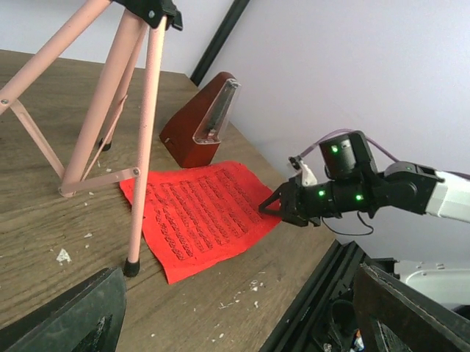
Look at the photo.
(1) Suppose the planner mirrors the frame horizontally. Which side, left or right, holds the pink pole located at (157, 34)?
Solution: Right
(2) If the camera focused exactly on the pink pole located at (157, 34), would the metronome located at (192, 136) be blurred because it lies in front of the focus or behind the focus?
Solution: Behind the focus
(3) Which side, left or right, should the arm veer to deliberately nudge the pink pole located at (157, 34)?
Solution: Left
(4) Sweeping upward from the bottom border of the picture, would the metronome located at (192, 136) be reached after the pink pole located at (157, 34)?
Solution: No
